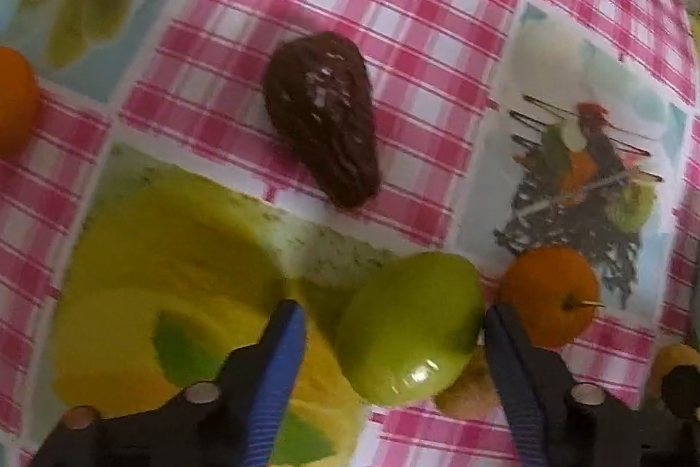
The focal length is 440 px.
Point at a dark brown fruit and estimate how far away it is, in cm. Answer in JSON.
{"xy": [318, 88], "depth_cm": 11.7}
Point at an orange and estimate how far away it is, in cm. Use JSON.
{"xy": [550, 286], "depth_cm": 13.2}
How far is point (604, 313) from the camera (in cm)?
16.7
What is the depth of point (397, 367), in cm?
10.8
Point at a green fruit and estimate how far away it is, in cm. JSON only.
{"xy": [412, 321], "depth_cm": 10.9}
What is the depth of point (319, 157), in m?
0.126
